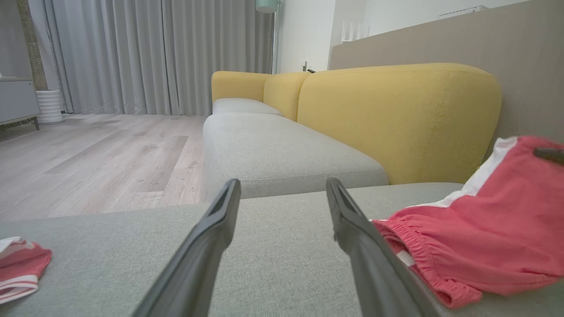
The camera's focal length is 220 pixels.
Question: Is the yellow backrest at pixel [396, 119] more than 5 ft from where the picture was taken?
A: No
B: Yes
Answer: A

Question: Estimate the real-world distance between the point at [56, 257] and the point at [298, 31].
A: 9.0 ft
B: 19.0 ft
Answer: A

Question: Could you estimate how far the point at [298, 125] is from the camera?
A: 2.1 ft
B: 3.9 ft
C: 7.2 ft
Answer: B

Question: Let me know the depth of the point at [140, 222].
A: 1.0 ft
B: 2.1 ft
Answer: A

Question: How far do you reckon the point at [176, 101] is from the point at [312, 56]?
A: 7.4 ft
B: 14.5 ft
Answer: A

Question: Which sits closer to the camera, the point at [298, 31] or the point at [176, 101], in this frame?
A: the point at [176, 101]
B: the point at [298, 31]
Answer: B

